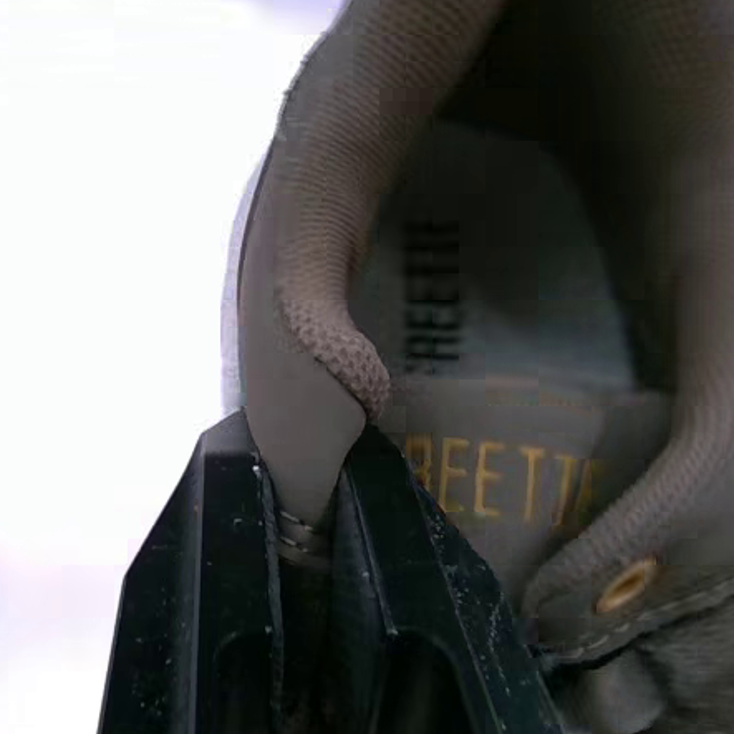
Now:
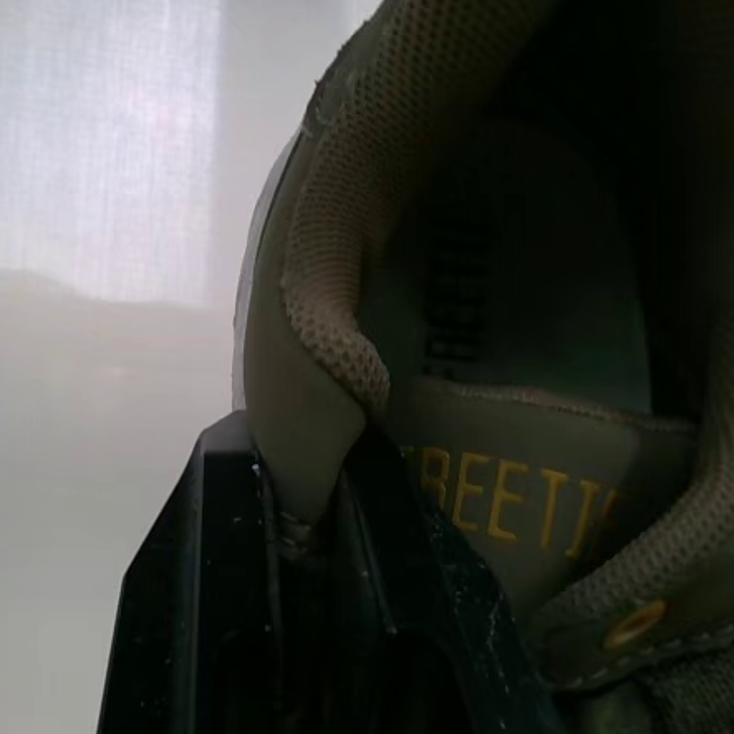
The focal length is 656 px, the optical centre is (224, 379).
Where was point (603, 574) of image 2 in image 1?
on the gripper
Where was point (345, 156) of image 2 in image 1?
on the gripper
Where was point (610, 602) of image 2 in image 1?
on the gripper
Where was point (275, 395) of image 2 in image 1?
on the gripper
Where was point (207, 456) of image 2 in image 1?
on the gripper
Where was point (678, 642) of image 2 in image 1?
on the gripper
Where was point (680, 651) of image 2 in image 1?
on the gripper
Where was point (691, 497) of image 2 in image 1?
on the gripper
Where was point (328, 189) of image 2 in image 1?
on the gripper
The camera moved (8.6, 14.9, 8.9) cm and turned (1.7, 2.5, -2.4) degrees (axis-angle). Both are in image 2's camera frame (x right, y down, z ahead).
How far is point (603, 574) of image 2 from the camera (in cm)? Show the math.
Same point in image 1: it moves with the camera, so can't triangulate
Estimated depth ≈ 6.9 cm
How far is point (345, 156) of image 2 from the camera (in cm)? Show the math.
Same point in image 1: it moves with the camera, so can't triangulate
Estimated depth ≈ 6.4 cm
